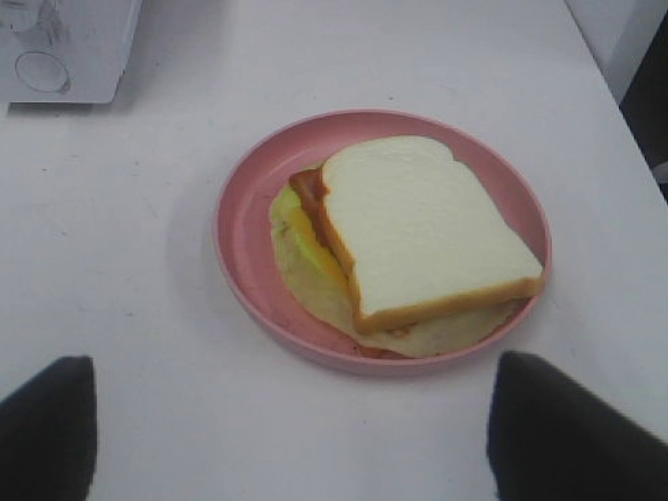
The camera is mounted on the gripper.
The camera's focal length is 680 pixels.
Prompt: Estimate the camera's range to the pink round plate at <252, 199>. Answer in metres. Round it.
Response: 0.46 m.

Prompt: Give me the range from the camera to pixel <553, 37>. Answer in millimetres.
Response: 626 mm.

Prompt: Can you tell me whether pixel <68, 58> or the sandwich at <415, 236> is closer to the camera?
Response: The sandwich at <415, 236>.

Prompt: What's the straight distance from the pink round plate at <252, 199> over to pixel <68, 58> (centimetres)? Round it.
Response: 17 cm.

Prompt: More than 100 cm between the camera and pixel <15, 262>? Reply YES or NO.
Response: NO.

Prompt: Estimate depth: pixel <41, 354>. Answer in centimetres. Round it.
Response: 39 cm.

